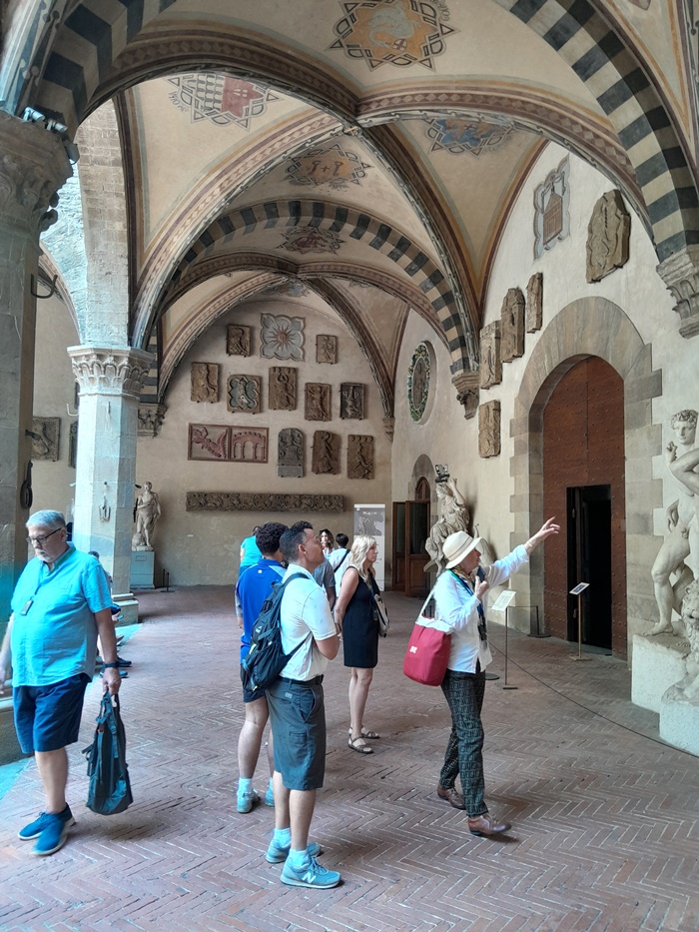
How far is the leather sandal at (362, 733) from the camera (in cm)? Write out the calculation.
Edges: (348, 740), (380, 737)
Actual span ~ 25.8 cm
Span in pixels = sqrt((380 - 348)**2 + (740 - 737)**2) = 32 px
Focal length ~ 700 px
Depth = focal length * actual span / span in pixels = 700 * 25.8 / 32 = 564.4 cm
